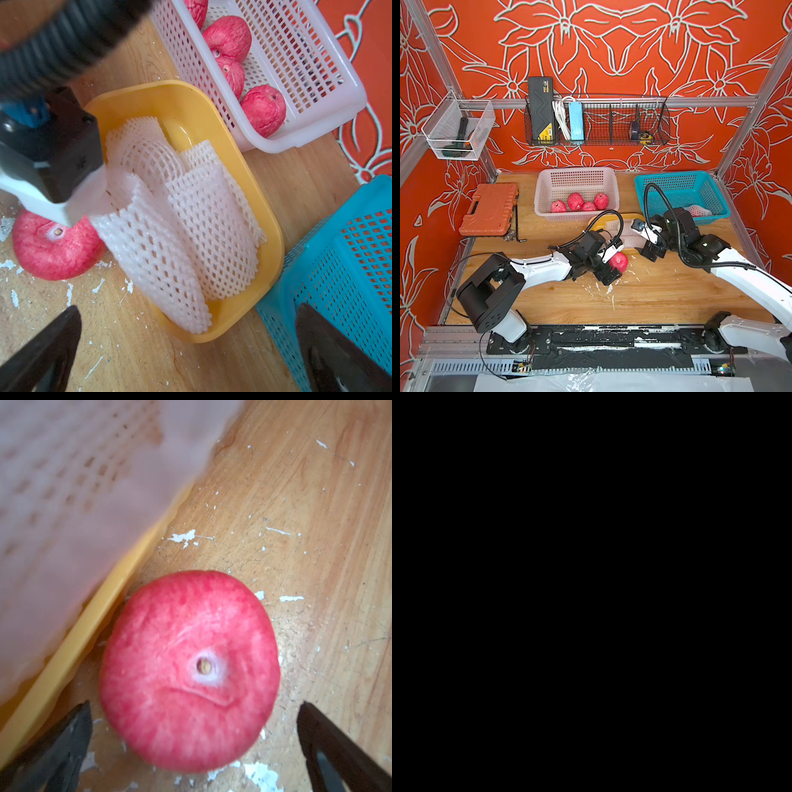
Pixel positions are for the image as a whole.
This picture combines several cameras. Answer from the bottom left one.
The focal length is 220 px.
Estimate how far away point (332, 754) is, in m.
0.072
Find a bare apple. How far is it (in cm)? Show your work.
Location: (188, 671)
Endpoints: (108, 641), (275, 700)
Apparent size = √((275 − 108)² + (700 − 641)²) = 177 px
Actual size ≈ 6.1 cm
Distance from the camera = focal length × actual size / apparent size = 220 × 6.1 / 177 = 7.6 cm
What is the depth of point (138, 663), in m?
0.069
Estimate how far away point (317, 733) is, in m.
0.080
